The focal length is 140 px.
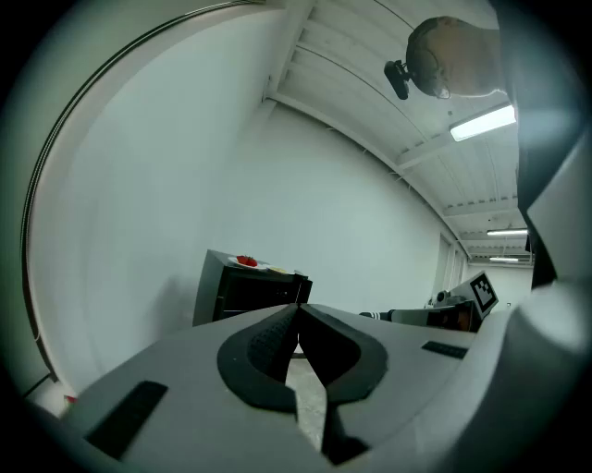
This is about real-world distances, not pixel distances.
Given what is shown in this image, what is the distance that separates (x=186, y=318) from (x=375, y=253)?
2095 mm

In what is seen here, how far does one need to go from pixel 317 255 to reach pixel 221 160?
3.984 feet

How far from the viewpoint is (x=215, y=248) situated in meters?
1.065

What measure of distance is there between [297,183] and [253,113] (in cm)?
94.5

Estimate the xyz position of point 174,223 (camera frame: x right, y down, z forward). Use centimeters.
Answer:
(-70.6, -7.5, 65.9)

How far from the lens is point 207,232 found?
1.049 metres

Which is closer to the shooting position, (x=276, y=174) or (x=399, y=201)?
(x=276, y=174)

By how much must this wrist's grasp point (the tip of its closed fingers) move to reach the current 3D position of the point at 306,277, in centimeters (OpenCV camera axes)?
(4.2, 14.6, 53.9)

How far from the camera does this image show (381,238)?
162.1cm

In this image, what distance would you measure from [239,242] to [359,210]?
52.48 inches

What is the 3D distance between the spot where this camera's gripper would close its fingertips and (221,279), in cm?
42.0

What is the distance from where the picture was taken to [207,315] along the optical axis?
0.462 meters

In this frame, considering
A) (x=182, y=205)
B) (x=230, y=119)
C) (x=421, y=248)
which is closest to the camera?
(x=182, y=205)

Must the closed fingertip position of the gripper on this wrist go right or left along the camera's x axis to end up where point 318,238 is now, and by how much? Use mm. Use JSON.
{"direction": "right", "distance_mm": 213}

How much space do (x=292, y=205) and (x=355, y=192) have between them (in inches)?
31.60

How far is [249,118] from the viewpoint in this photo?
1132 millimetres

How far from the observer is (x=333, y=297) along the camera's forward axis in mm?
1390

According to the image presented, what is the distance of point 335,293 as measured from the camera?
1.397m

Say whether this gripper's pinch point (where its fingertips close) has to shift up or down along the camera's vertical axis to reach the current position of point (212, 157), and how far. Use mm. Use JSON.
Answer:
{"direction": "up", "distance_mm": 609}

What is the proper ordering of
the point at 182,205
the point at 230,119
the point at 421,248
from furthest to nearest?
1. the point at 421,248
2. the point at 230,119
3. the point at 182,205

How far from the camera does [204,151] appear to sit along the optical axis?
0.698m

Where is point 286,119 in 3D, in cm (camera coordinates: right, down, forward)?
(-11.3, -133.3, 132.3)

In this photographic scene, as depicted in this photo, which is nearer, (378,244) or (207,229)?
(207,229)

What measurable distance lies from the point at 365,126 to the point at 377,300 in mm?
2250

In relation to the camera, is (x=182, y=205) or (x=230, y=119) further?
(x=230, y=119)

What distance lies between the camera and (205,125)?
57.5 centimetres

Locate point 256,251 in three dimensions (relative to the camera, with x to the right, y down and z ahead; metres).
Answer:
(-0.340, 0.137, 1.175)
